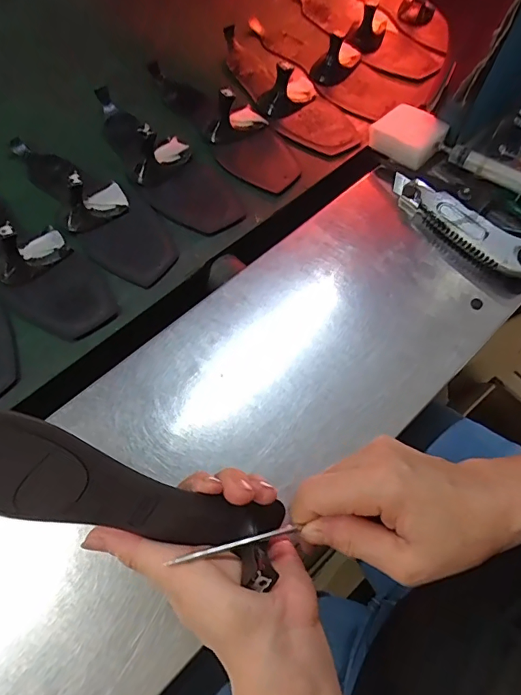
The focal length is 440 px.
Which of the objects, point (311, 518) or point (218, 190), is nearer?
point (311, 518)

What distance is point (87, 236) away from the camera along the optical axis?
0.43 meters

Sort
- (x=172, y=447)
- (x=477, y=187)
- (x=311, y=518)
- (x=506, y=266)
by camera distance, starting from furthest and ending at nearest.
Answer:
(x=477, y=187) → (x=506, y=266) → (x=172, y=447) → (x=311, y=518)

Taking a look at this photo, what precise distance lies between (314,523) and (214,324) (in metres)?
0.19

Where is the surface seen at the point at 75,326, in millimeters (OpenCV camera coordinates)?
(-167, -19, 399)

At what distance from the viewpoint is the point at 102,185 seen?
47.1cm

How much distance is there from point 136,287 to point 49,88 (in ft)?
0.99

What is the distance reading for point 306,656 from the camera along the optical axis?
227mm

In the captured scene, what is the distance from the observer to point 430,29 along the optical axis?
57.6 cm

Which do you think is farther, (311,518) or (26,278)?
(26,278)

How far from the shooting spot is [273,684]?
0.21 meters

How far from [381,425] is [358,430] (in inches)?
0.76

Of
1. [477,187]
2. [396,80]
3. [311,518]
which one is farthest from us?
[396,80]

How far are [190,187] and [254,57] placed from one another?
0.24m

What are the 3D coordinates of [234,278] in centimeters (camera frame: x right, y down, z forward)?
(-2.4, -6.3, 40.1)

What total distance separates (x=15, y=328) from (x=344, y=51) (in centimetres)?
51.0

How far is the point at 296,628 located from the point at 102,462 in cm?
13.2

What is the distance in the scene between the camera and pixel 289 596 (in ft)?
0.77

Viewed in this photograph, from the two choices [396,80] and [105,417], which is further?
[396,80]

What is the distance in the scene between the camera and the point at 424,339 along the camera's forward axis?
1.278 ft

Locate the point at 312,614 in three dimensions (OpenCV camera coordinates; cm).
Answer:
(2.8, 14.4, 23.8)

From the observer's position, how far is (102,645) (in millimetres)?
281

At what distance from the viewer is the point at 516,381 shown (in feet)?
3.98
